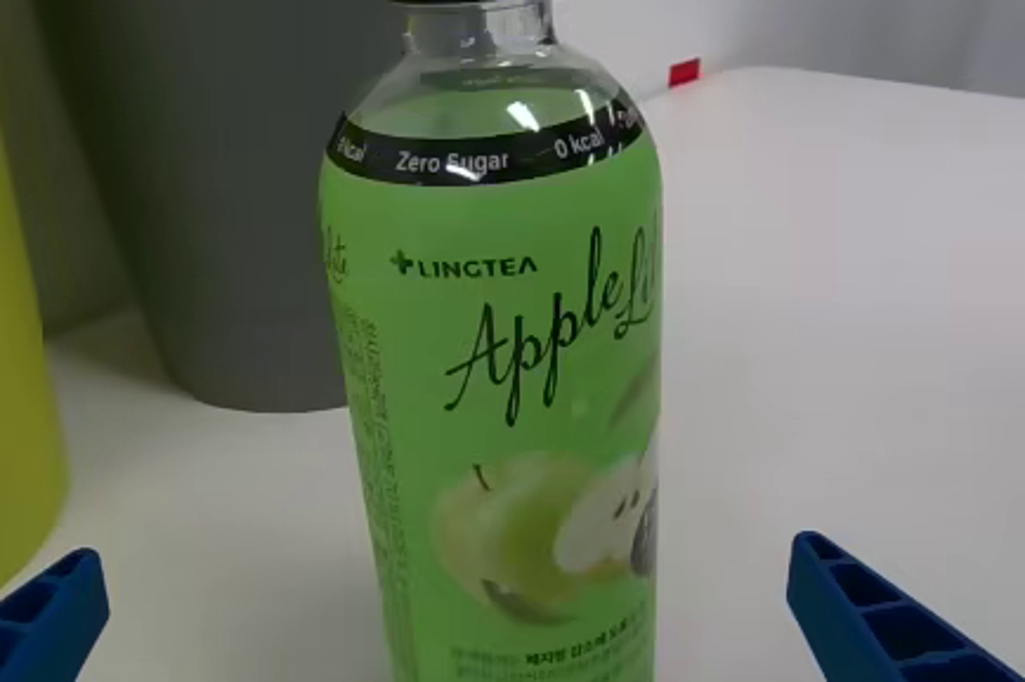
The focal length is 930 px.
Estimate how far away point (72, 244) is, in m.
0.467
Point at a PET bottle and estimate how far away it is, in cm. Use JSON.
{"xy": [501, 371], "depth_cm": 15.6}
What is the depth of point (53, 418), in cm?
33.9
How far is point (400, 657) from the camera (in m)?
0.207
